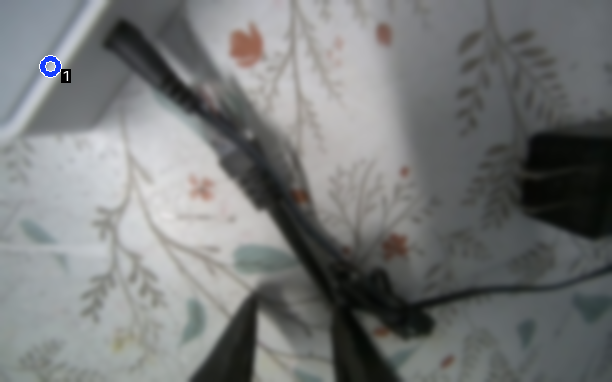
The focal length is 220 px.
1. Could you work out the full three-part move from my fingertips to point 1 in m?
0.055 m left, 0.089 m up and 0.005 m back
